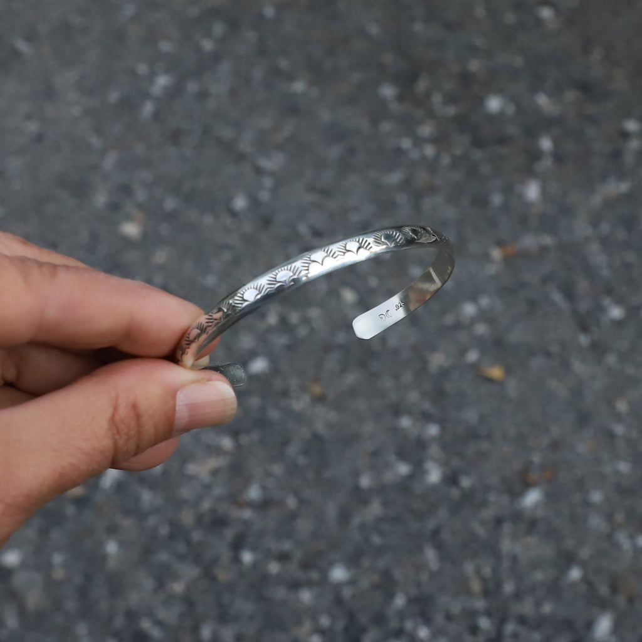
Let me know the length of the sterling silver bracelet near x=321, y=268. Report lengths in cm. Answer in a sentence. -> Measured end to end, the sterling silver bracelet near x=321, y=268 is approximately 6.0 centimetres.
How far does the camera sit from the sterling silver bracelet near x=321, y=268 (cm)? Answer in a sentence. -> Looking through the camera, the sterling silver bracelet near x=321, y=268 is about 22.3 centimetres away.
